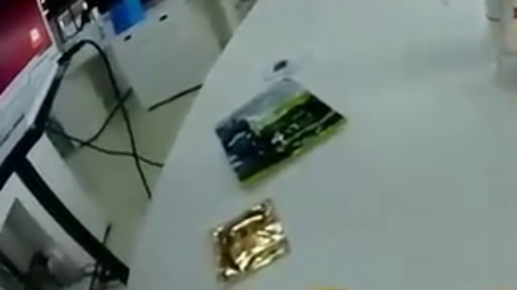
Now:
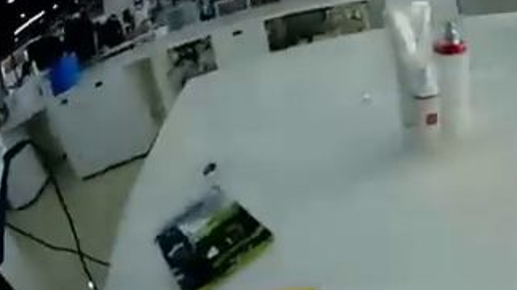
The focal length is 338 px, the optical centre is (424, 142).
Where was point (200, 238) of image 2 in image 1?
[264, 125]
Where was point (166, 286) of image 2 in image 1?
[221, 173]
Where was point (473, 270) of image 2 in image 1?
out of view
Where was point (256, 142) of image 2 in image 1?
[330, 41]
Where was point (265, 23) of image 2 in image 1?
out of view
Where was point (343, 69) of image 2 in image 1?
out of view
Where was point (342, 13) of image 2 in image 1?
out of view
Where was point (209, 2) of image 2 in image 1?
out of view
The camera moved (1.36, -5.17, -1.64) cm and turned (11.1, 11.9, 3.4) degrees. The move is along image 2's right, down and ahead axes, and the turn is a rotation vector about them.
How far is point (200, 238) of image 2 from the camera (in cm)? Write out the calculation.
In image 1: (264, 125)
Lens distortion: too large to triangulate
Estimated depth ≈ 31.1 cm
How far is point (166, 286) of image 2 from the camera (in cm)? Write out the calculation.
In image 1: (221, 173)
Lens distortion: too large to triangulate
Estimated depth ≈ 25.1 cm
